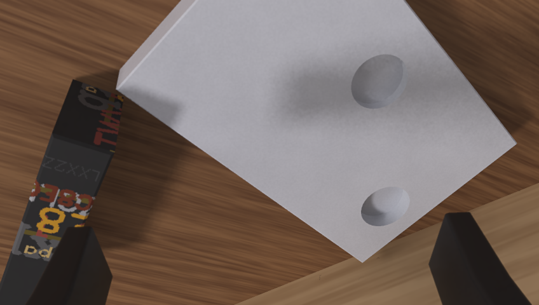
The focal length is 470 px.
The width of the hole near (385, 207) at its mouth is 2 centimeters.
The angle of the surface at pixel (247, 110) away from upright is 90 deg.
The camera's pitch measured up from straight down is 35 deg.
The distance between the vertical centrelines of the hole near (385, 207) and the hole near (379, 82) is 6 centimeters.
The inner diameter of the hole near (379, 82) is 2 centimeters.
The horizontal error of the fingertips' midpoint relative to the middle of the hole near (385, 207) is 8 centimeters.
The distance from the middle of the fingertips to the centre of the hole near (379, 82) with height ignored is 5 centimeters.
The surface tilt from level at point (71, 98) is 90 deg.
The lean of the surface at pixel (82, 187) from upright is 90 deg.
